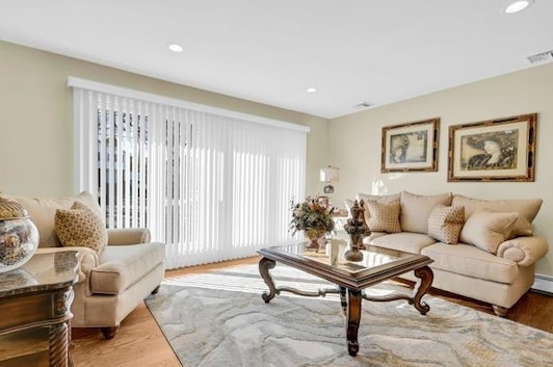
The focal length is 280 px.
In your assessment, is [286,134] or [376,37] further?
[286,134]

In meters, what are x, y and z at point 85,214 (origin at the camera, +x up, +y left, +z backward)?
(-0.25, 1.53, -2.20)

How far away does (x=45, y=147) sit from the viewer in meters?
2.89

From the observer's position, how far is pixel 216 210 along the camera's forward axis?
4.01 metres

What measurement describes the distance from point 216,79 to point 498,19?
282 cm

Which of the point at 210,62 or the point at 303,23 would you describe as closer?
the point at 303,23

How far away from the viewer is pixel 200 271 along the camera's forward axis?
3488 mm

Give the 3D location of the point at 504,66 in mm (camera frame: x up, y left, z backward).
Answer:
(1281, -2502, -3122)

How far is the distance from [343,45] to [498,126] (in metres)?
2.24

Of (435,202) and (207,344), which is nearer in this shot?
(207,344)

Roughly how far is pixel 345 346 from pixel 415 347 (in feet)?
1.56

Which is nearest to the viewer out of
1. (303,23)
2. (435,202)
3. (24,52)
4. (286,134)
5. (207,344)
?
(207,344)

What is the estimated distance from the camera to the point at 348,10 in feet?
7.13

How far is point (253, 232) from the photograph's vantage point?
445 cm

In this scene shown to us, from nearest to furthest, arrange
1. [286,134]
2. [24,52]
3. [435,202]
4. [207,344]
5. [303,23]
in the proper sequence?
[207,344] < [303,23] < [24,52] < [435,202] < [286,134]

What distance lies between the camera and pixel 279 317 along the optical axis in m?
2.26

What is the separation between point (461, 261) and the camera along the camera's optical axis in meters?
2.59

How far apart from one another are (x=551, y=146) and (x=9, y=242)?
4520mm

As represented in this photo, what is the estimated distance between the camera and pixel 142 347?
6.04ft

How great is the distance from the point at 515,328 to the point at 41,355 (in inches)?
131

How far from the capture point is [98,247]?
2.20m

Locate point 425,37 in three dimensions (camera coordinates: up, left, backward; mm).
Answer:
(1286, -1322, -2531)

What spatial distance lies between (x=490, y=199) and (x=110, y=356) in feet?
13.7
